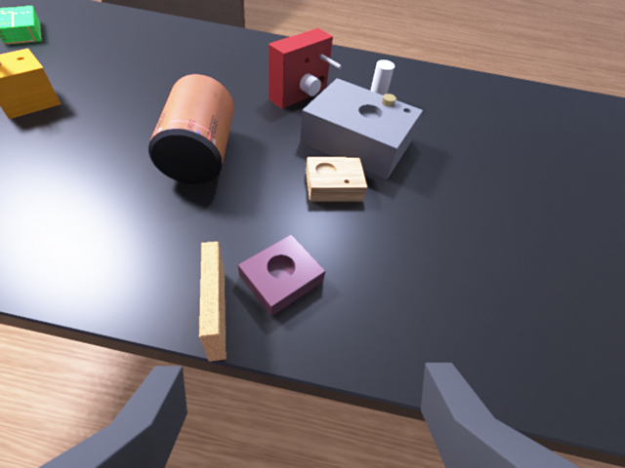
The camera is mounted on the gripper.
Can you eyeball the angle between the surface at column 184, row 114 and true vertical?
90 deg.

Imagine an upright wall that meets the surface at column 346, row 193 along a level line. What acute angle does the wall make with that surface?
0 deg.

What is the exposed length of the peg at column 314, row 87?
18 millimetres.

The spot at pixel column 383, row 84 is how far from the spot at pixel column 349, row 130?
149 millimetres.

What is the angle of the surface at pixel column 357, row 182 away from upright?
87 deg.

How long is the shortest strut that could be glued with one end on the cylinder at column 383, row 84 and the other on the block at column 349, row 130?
54 millimetres.

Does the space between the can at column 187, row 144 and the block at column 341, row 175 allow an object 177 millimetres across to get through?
No.

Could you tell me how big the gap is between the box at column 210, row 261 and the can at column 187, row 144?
113 millimetres.

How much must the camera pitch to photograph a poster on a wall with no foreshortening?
52 deg.

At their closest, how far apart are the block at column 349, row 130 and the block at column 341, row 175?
8 millimetres.

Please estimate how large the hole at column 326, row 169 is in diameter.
25 millimetres.

